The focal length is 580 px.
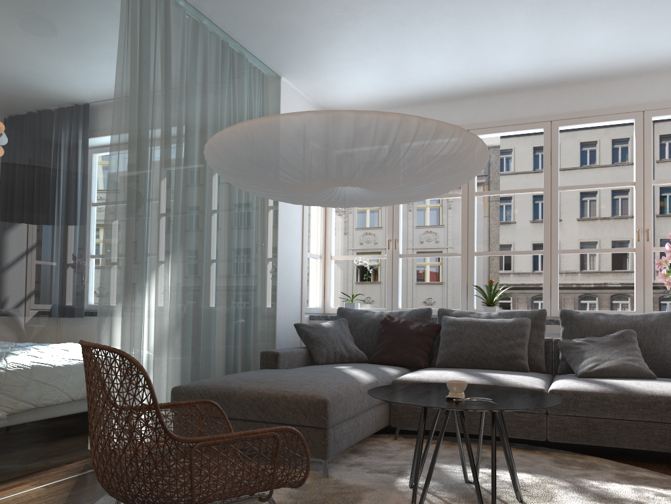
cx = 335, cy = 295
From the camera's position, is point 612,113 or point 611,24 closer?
point 611,24

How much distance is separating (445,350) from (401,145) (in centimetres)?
217

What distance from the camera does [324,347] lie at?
442 centimetres

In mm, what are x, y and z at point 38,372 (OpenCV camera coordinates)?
(-1370, 353, 2671)

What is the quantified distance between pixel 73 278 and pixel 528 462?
8.52ft

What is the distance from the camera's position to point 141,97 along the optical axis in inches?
130

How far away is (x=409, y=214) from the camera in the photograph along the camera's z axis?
63.6 metres

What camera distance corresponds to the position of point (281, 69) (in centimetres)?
468

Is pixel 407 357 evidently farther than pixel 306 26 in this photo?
Yes

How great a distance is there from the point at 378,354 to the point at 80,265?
2.32m

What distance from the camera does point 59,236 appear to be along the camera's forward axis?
9.11 ft

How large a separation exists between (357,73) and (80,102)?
2501mm

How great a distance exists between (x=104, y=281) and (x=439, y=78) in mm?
3227

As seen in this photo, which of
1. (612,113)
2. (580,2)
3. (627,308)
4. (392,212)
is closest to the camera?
(580,2)

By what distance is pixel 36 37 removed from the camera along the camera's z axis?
2660mm

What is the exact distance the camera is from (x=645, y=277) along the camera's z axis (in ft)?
15.0

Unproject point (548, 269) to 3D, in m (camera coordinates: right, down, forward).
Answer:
(1.78, -0.22, 4.85)

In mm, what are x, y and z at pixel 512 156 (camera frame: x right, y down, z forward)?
(18042, -14141, 58983)

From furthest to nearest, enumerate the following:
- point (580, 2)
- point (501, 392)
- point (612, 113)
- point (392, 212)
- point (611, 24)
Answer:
point (392, 212)
point (612, 113)
point (611, 24)
point (580, 2)
point (501, 392)

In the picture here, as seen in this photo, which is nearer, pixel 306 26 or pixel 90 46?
pixel 90 46

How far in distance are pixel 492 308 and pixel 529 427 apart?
61.0 inches

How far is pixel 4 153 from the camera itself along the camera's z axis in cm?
252

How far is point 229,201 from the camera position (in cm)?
412
